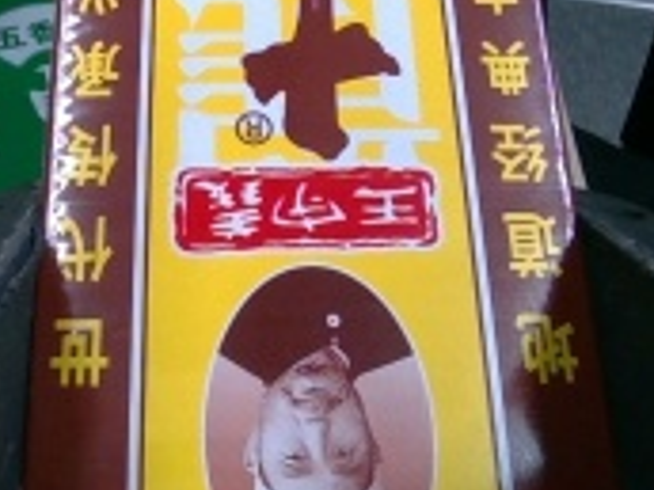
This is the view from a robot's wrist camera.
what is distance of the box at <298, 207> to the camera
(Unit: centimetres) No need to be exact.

I'd say 8 cm.

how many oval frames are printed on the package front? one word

One

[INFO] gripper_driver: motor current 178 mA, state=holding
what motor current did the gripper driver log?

178 mA

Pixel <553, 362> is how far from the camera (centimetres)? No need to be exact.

8 cm, roughly.

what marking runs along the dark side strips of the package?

yellow Chinese characters

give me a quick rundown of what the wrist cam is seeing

A yellow and brown package with Chinese lettering fills most of the view, and it's upside down to the camera. It has a red label and an oval portrait on the front. Dark shapes sit on either side, and something green with pale lettering is at the top left.

